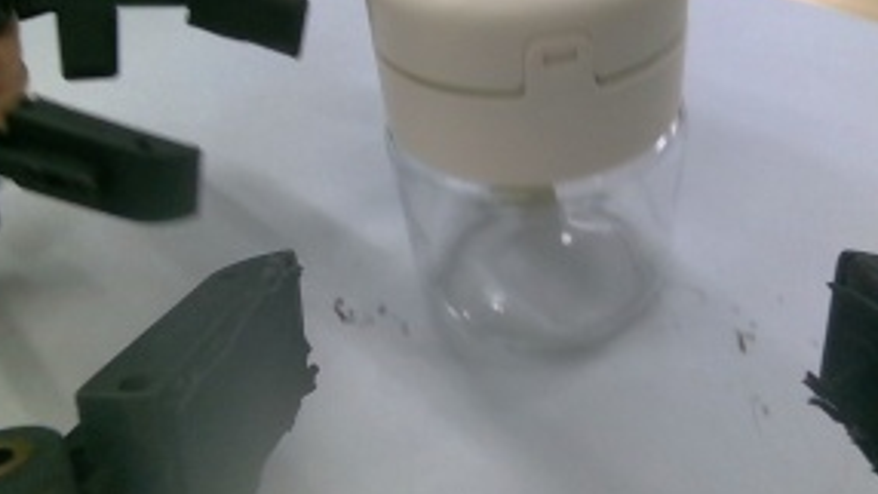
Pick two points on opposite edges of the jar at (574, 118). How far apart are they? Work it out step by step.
Physical size ≈ 7.2 cm
Edges: (391, 118), (679, 118)
Size in the image = 679 − 391 = 288 px
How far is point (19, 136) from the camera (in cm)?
14.1
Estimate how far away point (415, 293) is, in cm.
23.2
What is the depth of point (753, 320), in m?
0.21
